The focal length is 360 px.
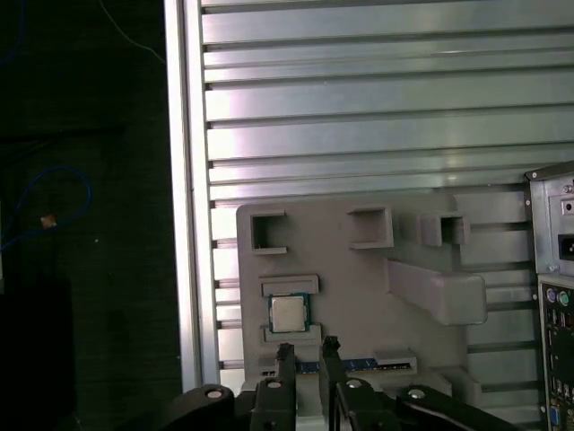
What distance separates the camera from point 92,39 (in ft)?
4.021

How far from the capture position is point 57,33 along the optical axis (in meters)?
1.229

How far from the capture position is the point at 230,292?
35.4 centimetres

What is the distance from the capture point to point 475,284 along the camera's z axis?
0.685 ft

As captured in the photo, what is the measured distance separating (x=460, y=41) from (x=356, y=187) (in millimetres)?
186

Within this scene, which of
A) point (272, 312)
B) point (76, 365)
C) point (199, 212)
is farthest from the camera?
point (76, 365)

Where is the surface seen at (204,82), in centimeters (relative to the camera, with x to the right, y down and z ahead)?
(-8.3, -14.1, 36.2)

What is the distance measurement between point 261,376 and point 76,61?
133.3 centimetres

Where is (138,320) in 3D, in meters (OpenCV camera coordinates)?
(-0.498, 0.337, 1.196)

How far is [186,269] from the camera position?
0.355 meters

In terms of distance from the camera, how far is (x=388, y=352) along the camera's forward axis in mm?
341

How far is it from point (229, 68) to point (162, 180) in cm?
92.2

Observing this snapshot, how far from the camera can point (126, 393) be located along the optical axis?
118.9 cm

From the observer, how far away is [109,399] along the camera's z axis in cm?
118.8

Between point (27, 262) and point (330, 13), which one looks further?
point (27, 262)

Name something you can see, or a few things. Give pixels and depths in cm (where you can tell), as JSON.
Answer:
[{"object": "long raised block", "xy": [435, 291], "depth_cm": 21.5}, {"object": "blue cable", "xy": [89, 192]}, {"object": "slatted table", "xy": [377, 118], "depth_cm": 36.0}, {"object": "grey tray", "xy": [359, 270], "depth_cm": 34.8}, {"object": "chip", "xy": [287, 312], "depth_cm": 33.3}]

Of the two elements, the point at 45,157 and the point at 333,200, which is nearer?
the point at 333,200

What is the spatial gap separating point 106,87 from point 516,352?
135.3 centimetres
